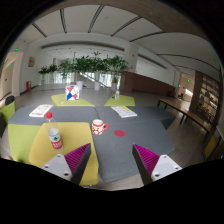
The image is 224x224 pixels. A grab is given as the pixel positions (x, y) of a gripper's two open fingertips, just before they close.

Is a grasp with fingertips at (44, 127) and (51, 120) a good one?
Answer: No

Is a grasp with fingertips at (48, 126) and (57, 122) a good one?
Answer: No

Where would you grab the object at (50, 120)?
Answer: [[44, 121], [55, 119]]

